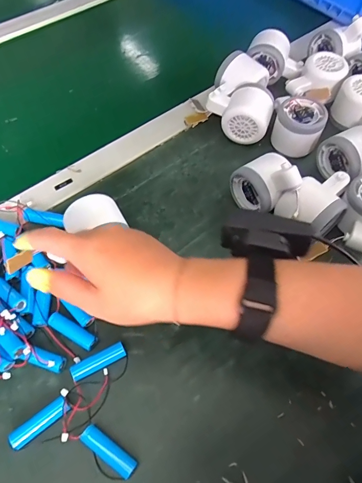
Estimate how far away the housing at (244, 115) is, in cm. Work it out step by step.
Edges: (248, 85), (248, 145)
Physical size ≈ 7.8 cm
Apparent size = 145 − 85 = 60 px
Focal length ≈ 350 px
Distance from the camera = focal length × physical size ÷ apparent size = 350 × 7.8 ÷ 60 = 45.5 cm
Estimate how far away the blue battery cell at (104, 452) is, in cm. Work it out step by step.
Edges: (84, 430), (133, 473)
Physical size ≈ 5.3 cm
Apparent size = √((133 − 84)² + (473 − 430)²) = 65 px
Distance from the camera = focal length × physical size ÷ apparent size = 350 × 5.3 ÷ 65 = 28.5 cm
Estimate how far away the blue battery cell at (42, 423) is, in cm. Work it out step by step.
Edges: (10, 445), (65, 403)
Physical size ≈ 5.9 cm
Apparent size = √((65 − 10)² + (445 − 403)²) = 69 px
Distance from the camera = focal length × physical size ÷ apparent size = 350 × 5.9 ÷ 69 = 29.9 cm
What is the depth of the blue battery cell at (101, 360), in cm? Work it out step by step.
Edges: (71, 376), (124, 348)
Physical size ≈ 5.6 cm
Apparent size = √((124 − 71)² + (376 − 348)²) = 60 px
Distance from the camera = focal length × physical size ÷ apparent size = 350 × 5.6 ÷ 60 = 32.7 cm
